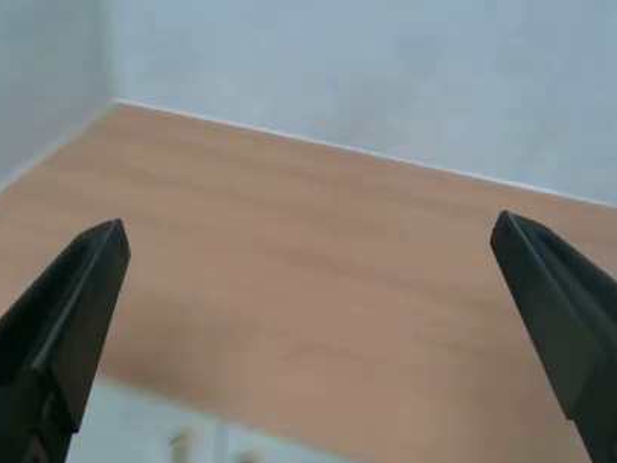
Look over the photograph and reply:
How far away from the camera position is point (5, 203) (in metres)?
0.686

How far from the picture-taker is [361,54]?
0.867 m

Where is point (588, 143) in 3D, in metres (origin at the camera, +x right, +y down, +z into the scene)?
(0.475, -0.148, 0.875)

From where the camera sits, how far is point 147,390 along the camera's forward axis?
494 mm

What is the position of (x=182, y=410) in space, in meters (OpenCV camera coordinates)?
(-0.134, 0.190, 0.510)

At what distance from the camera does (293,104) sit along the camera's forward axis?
3.124ft

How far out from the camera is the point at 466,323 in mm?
645

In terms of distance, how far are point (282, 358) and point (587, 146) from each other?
66.7 cm

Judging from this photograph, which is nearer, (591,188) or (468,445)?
(468,445)

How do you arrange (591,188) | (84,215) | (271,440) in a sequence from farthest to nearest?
(591,188) > (84,215) > (271,440)

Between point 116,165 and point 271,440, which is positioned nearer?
point 271,440

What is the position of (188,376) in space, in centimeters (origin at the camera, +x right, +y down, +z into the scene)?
(-12.7, 15.4, 51.1)

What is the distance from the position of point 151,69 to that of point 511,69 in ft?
2.156

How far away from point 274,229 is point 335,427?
0.317 m

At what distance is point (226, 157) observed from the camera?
2.824ft

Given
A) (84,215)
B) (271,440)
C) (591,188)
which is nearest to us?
(271,440)

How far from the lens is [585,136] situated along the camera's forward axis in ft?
2.846

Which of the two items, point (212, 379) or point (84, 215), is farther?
point (84, 215)

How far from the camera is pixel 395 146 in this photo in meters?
0.954

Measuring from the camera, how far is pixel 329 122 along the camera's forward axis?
95.6 cm

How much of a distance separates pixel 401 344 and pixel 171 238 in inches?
13.25

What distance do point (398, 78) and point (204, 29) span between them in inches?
14.12

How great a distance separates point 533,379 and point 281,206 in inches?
16.46
